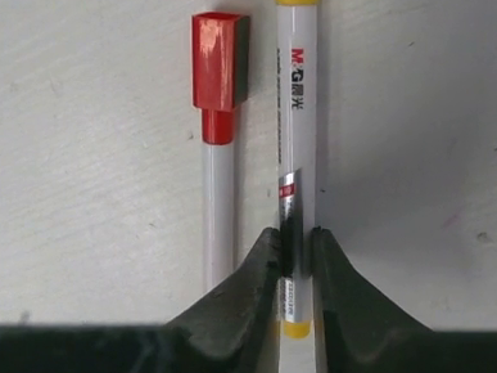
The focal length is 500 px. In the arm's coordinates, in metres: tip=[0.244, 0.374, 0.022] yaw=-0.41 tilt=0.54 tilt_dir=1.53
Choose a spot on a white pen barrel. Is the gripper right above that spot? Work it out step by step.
White pen barrel: pixel (297, 21)
Spot straight below the gripper: (301, 234)
Error right in the picture ~ 0.001 m
Error up in the picture ~ 0.063 m
Picture right, in the arm's axes = (cos(yaw), sin(yaw)) = (cos(-0.41), sin(-0.41)) = (0.917, -0.399)
Picture up, in the arm's axes = (-sin(yaw), cos(yaw)) = (0.399, 0.917)
Move = error right * picture right + error up * picture up = 0.001 * (0.917, -0.399) + 0.063 * (0.399, 0.917) = (0.026, 0.057) m
Goal = tip + move = (0.244, 0.374) + (0.026, 0.057) = (0.270, 0.431) m
Distance to move = sqrt(0.026**2 + 0.057**2) = 0.063 m
Lined up (within 0.02 m)? 0.063 >= 0.02, so no
